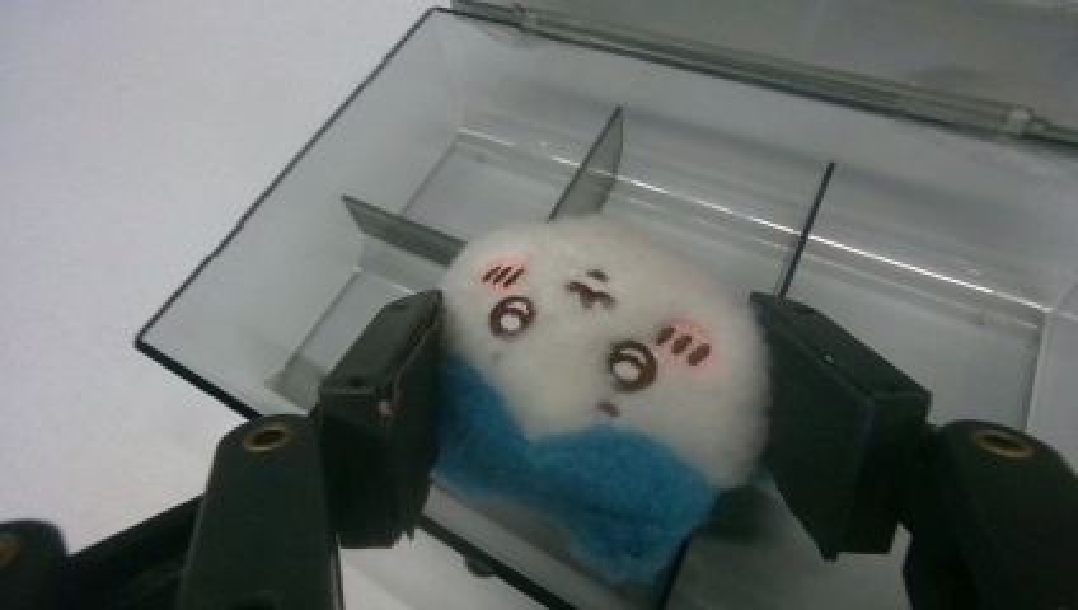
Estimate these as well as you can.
1. Is the width of the plush toy over 12 centimetres? (yes/no)
No
2. The lid stays put; to reach it, must the plush toy move farther from the camera or closer to it?
Farther
3. Taking the lid as the reference point, is the plush toy to the right or to the left in the picture?
Left
4. When the lid is moved to the plush toy, is the motion up or down in the image?
Down
